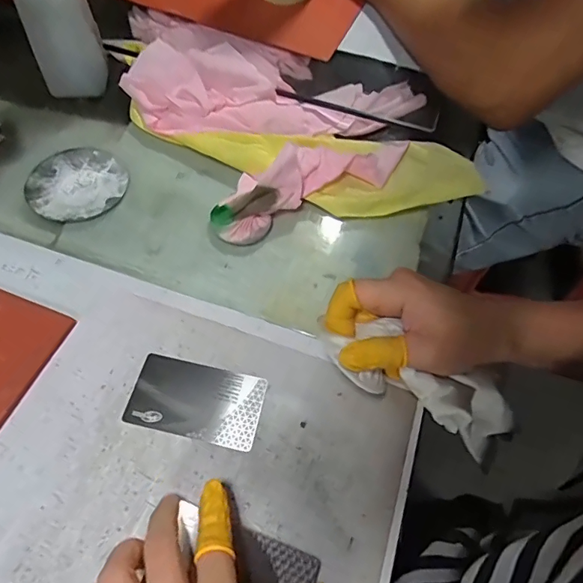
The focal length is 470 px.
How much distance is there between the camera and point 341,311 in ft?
0.974

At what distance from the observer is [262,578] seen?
258 millimetres

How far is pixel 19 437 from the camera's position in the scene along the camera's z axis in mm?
301

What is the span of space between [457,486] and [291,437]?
0.233 m

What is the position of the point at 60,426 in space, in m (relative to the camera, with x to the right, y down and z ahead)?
(-0.151, 0.088, 0.306)

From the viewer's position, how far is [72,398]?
316 mm

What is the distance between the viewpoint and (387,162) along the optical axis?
0.429m

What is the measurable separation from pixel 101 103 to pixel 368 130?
268mm

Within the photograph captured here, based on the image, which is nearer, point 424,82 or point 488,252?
point 424,82

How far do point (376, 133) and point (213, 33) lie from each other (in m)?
0.206

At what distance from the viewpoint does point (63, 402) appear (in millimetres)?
314

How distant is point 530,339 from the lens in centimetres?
30.3

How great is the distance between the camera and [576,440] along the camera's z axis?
39.4 centimetres

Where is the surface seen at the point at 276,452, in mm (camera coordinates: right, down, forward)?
(-10, 105, 304)

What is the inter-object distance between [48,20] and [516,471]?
1.910 feet

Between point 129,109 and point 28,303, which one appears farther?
point 129,109

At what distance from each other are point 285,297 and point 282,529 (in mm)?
165

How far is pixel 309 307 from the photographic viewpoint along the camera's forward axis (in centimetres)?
36.7

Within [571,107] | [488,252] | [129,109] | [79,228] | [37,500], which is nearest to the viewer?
[37,500]

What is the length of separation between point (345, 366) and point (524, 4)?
350mm

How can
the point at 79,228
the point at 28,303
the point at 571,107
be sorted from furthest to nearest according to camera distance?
the point at 571,107, the point at 79,228, the point at 28,303

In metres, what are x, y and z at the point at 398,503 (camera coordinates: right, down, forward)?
(0.066, 0.130, 0.289)
